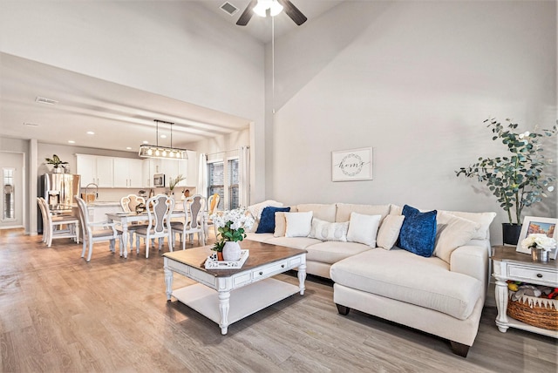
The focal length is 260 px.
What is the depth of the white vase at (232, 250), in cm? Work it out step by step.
Opposite edges: (231, 241), (231, 261)
Real span ≈ 18.4 cm
Span in the image = 261 − 241 = 20 px
Depth = focal length × real span / span in the image = 260 × 18.4 / 20 = 239.2 cm
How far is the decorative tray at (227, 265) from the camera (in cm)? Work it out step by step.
Opposite edges: (204, 263), (247, 258)
Real span ≈ 38.2 cm
Span in the image = √((247 − 204)² + (263 − 258)²) = 43 px
Depth = focal length × real span / span in the image = 260 × 38.2 / 43 = 231.0 cm
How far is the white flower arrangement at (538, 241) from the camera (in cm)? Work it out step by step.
Opposite edges: (522, 241), (556, 244)
Real span ≈ 27.4 cm
Span in the image = √((556 − 522)² + (244 − 241)²) = 34 px
Depth = focal length × real span / span in the image = 260 × 27.4 / 34 = 209.5 cm
